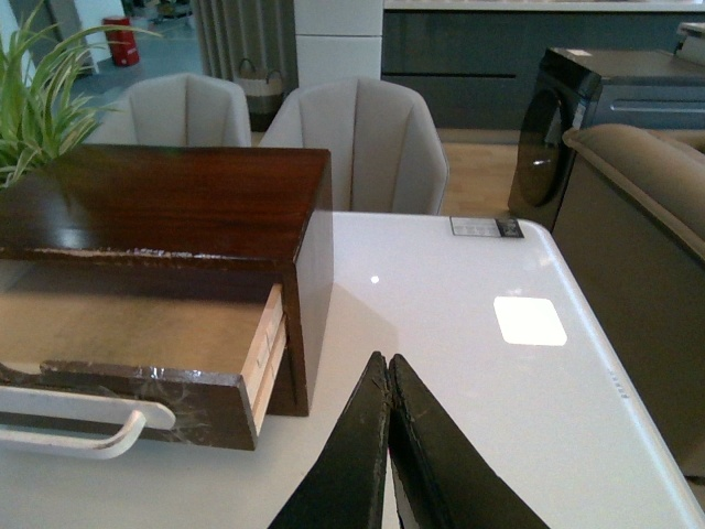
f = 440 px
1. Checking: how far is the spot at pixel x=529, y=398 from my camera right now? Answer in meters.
It's about 0.529m away.
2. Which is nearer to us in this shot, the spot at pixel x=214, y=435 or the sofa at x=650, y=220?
Closer: the spot at pixel x=214, y=435
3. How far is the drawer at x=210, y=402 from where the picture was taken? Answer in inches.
About 11.4in.
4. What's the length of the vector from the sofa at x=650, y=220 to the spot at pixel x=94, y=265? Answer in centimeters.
About 135.1cm.
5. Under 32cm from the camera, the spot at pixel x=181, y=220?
no
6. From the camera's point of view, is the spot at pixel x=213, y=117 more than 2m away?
no
